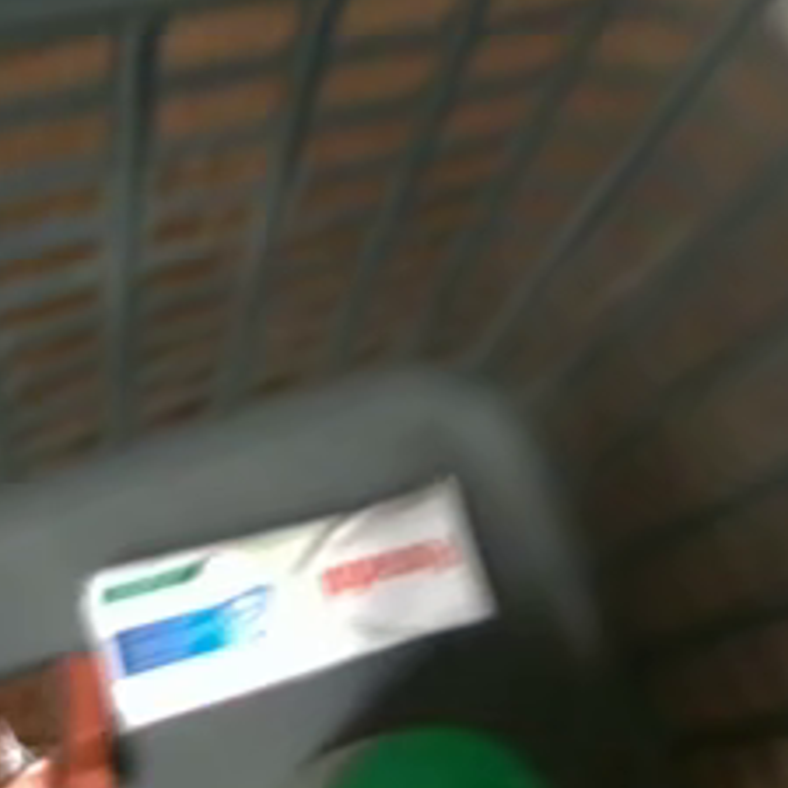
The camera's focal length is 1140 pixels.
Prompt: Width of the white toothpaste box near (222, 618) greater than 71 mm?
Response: no

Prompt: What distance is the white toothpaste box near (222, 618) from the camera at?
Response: 352 mm

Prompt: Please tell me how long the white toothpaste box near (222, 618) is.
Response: 125 mm

